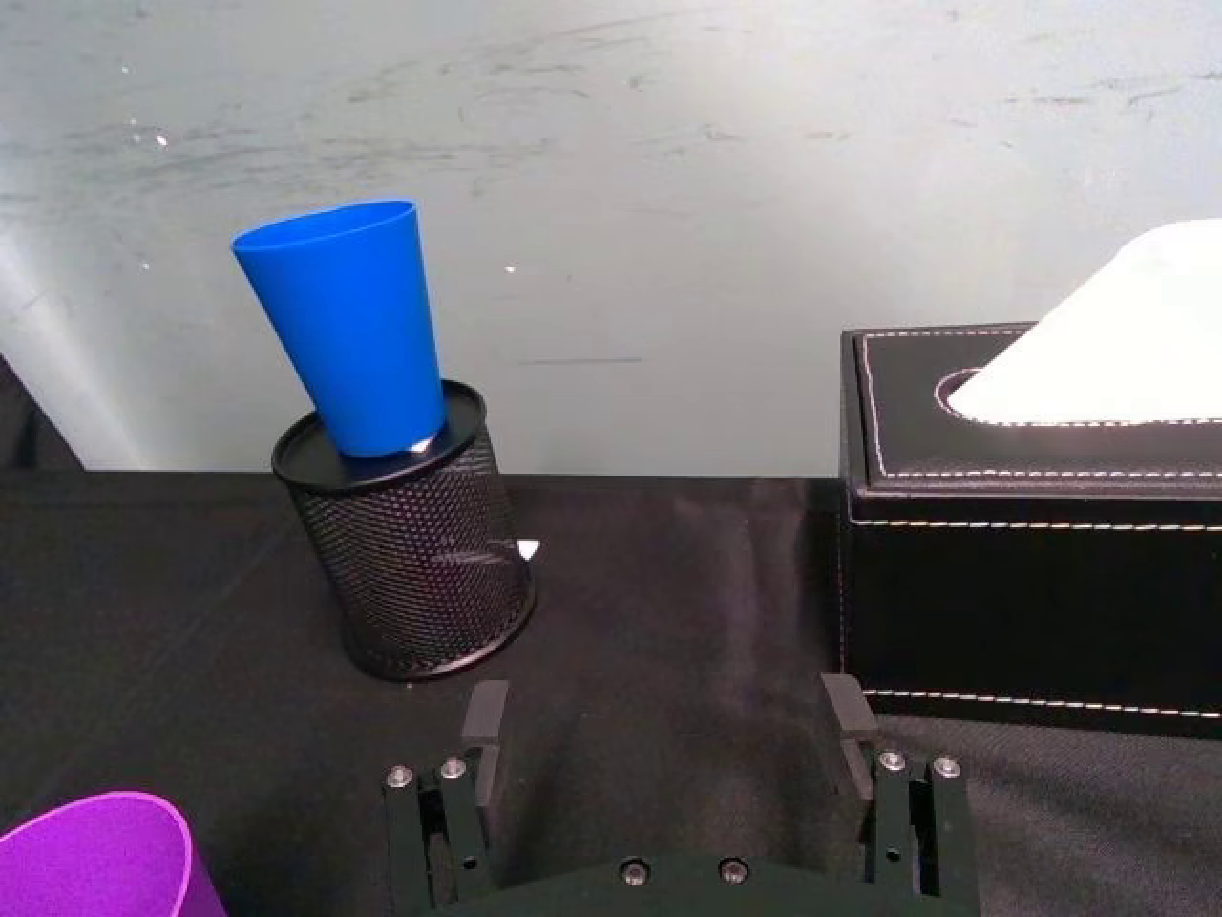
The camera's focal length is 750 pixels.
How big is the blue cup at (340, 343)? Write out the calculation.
True size ~ 9.2 cm
Endpoints: (322, 212), (357, 454)
Size in the image = sqrt((357 - 322)**2 + (454 - 212)**2) = 245 px
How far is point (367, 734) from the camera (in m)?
0.288
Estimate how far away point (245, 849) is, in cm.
25.2
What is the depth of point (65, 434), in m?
0.918
